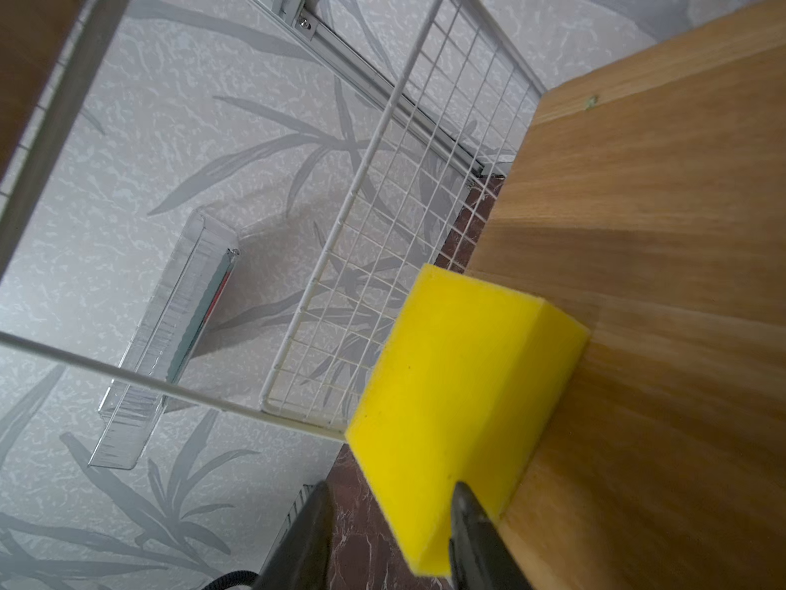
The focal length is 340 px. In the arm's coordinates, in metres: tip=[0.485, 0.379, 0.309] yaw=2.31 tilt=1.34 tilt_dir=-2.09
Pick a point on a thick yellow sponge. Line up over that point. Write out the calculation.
Thick yellow sponge: at (483, 349)
Spot straight below the gripper: (435, 506)
Gap right in the image ≈ 0.029 m
Gap up in the image ≈ 0.039 m
Image right, in the arm's axes = (cos(yaw), sin(yaw)) = (cos(2.31), sin(2.31)) = (-0.674, 0.739)
Image up, in the arm's axes = (-sin(yaw), cos(yaw)) = (-0.739, -0.674)
Move = gap right * image right + gap up * image up = 0.029 * (-0.674, 0.739) + 0.039 * (-0.739, -0.674) = (-0.048, -0.005) m
New position = tip + move = (0.485, 0.379) + (-0.048, -0.005) = (0.437, 0.374) m
Distance to move = sqrt((-0.048)^2 + (-0.005)^2) = 0.048 m
Lined up to begin with (within 0.02 m)? 0.048 >= 0.02, so no
